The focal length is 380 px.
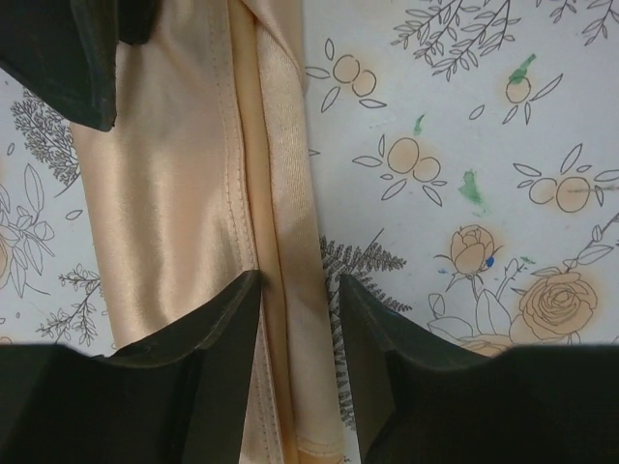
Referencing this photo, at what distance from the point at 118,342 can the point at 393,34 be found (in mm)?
166

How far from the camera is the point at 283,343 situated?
157 mm

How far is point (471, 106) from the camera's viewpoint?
5.15 inches

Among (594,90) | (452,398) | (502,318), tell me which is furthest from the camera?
(502,318)

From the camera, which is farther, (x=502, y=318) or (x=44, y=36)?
(x=502, y=318)

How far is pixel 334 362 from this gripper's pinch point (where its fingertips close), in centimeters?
4.0

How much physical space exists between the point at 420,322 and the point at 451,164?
0.207ft

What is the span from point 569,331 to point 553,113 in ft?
0.270

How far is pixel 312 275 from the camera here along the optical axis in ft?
0.492

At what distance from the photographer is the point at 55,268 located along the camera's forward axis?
0.170m

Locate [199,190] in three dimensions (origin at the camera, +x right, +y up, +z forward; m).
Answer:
(-0.039, 0.017, 0.146)

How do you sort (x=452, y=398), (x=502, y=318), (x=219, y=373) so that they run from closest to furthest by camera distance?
(x=452, y=398), (x=219, y=373), (x=502, y=318)

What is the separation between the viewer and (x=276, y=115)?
0.137 metres

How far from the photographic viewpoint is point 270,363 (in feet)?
0.511

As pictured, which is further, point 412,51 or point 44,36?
point 412,51

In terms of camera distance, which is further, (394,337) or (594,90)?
(594,90)

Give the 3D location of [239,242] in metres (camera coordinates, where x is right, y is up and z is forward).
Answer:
(-0.024, -0.003, 0.146)

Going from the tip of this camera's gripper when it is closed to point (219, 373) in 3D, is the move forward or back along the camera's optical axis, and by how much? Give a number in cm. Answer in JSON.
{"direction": "back", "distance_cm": 7.0}

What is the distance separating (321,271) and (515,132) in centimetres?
8.6

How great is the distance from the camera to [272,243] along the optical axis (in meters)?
0.147

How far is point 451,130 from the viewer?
134mm

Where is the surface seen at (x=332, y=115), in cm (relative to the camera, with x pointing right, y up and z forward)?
(1.1, 4.4, 13.8)

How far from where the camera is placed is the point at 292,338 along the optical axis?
15.6 cm

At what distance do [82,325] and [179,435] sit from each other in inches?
5.54

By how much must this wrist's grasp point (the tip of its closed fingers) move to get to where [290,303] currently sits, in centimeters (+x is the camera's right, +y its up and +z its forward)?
(-0.3, -0.9, 0.4)

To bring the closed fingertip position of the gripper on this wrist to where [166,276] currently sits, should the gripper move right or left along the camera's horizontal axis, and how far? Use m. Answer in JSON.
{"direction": "left", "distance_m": 0.054}
